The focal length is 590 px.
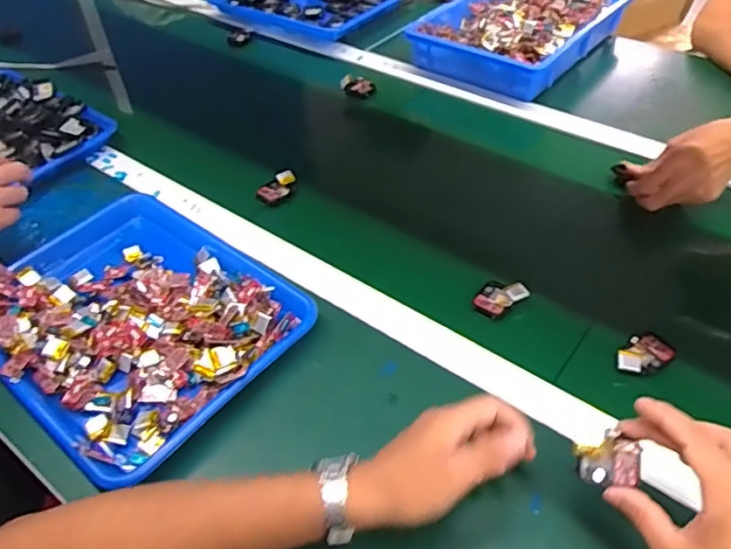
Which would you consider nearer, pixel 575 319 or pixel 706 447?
pixel 706 447

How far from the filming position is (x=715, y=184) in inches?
25.58

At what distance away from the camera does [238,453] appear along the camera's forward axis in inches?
21.05

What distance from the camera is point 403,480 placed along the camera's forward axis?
1.309ft

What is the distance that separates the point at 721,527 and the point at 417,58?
0.79 m

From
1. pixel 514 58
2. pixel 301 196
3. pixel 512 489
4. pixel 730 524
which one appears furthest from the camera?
pixel 514 58

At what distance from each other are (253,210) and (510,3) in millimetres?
619

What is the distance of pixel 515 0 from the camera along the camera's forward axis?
3.356 ft

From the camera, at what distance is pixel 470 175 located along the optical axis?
1770mm

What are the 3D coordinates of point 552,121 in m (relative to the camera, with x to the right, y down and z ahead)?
(0.283, -0.232, 0.882)

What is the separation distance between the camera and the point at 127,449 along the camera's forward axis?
0.52 meters

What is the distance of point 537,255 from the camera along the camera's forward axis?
1.83m

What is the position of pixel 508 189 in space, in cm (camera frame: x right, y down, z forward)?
(43.5, -25.8, 177.2)

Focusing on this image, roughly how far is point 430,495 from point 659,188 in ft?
1.52

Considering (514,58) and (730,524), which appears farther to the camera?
(514,58)

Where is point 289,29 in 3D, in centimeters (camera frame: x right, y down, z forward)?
(-13.5, -43.6, 105.3)

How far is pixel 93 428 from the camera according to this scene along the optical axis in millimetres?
539

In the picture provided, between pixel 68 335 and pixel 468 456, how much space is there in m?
0.41

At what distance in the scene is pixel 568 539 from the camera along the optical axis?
44.7cm

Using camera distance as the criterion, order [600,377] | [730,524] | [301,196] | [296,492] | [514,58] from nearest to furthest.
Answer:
[730,524] < [296,492] < [600,377] < [301,196] < [514,58]

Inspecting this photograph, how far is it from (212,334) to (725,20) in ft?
2.83

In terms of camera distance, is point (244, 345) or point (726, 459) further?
point (244, 345)

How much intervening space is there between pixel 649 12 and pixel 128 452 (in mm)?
2328
